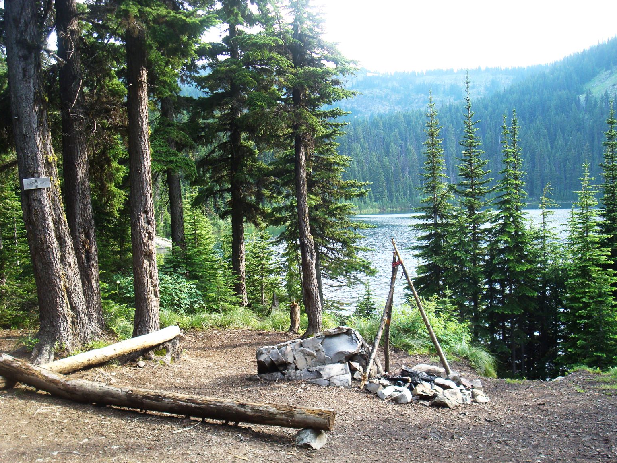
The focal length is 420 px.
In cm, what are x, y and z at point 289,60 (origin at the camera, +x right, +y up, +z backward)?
(-48, 439, -1094)

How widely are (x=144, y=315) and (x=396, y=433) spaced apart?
4.67 metres

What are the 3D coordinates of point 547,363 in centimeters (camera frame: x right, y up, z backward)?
(1206, -667, -2135)

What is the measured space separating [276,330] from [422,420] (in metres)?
7.04

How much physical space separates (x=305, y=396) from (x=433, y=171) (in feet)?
59.0

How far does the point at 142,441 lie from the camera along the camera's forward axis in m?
4.17

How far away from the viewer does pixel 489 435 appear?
5109mm

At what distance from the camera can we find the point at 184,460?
3846mm

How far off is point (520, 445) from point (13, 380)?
6.13m

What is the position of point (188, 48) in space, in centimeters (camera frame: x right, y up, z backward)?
(-215, 327, -755)

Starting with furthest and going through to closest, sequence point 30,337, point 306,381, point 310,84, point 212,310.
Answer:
point 212,310 > point 310,84 > point 30,337 > point 306,381

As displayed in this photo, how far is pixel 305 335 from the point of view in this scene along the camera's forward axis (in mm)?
10641

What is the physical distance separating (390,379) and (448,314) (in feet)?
22.6

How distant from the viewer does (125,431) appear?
4357mm

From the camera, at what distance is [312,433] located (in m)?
4.40

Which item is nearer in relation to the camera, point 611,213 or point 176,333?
point 176,333

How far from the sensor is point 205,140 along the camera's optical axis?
14.6 metres

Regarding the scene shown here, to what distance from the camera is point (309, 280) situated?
10.8 metres

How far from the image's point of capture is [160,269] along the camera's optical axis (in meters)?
13.2

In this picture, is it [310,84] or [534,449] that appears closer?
[534,449]

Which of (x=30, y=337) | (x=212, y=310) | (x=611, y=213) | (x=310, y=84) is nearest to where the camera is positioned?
(x=30, y=337)

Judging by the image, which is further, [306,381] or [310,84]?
[310,84]

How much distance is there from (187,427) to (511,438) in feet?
12.4
